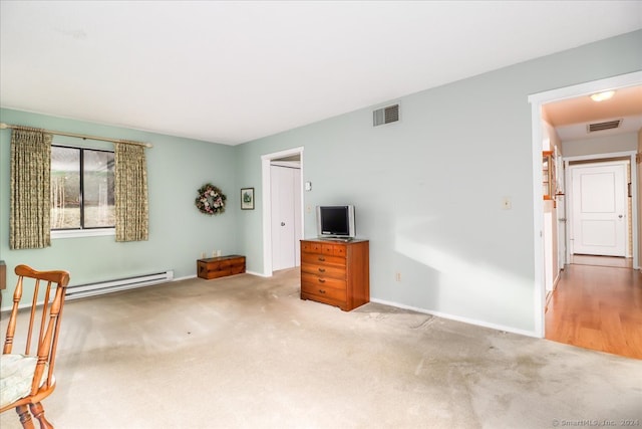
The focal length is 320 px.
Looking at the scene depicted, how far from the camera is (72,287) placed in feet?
14.1

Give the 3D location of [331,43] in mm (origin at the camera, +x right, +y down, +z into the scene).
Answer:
(85, -1378, 2551)

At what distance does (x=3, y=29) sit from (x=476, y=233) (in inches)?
169

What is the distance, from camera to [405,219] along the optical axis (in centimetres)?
376

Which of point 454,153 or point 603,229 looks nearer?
point 454,153

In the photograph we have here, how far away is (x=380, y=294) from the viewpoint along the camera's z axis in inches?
158

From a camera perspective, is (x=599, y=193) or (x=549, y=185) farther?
(x=599, y=193)

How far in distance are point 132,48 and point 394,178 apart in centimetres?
289

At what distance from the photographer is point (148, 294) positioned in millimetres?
4527

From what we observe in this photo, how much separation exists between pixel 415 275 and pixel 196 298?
290 cm

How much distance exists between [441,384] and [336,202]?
2761 millimetres

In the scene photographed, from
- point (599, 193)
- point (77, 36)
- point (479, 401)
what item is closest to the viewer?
point (479, 401)

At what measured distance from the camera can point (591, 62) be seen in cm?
262

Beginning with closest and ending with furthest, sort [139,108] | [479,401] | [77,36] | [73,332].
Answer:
1. [479,401]
2. [77,36]
3. [73,332]
4. [139,108]

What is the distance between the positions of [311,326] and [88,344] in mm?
2040

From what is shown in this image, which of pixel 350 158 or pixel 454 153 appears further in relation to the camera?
pixel 350 158

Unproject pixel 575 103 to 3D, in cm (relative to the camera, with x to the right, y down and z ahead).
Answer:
(315, -137, 391)

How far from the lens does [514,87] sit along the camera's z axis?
299 centimetres

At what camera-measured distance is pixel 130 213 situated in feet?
16.0

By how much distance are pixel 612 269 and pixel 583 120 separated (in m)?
3.00

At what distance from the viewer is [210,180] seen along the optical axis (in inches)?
234

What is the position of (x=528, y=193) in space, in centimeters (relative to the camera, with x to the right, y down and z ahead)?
(192, -19, 292)

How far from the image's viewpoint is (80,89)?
3400mm
